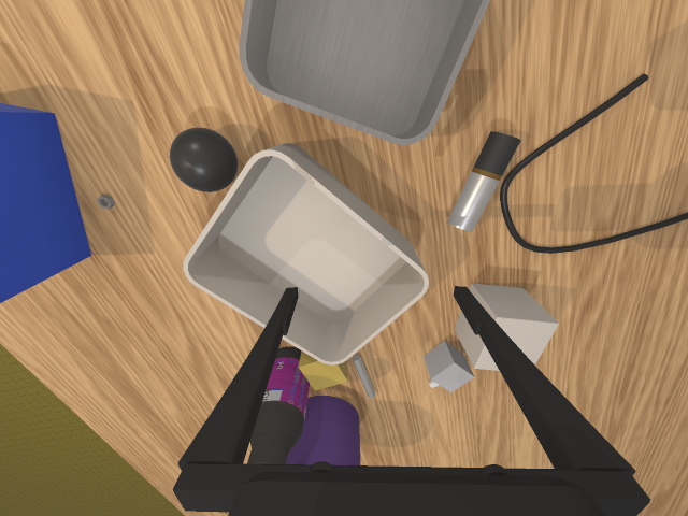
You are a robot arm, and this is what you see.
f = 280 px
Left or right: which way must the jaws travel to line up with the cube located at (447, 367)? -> right
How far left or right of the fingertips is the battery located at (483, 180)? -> 8.2 cm right
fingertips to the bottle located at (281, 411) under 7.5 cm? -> no
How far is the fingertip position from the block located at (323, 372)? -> 16.5 cm
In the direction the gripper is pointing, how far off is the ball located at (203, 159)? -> 6.9 cm
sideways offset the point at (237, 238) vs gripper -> 11.1 cm left
